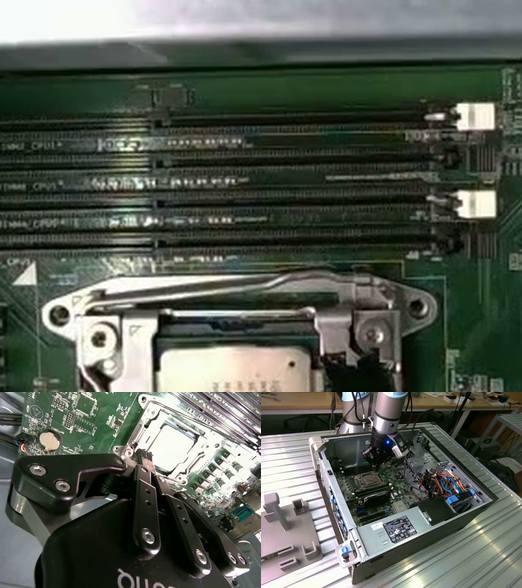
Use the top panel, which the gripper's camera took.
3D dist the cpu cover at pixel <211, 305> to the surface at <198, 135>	4.4 cm
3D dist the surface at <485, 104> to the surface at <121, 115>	9.4 cm
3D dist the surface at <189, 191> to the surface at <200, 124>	1.7 cm
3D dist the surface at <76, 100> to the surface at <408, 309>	10.2 cm
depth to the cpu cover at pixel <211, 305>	19.3 cm
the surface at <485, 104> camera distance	18.0 cm
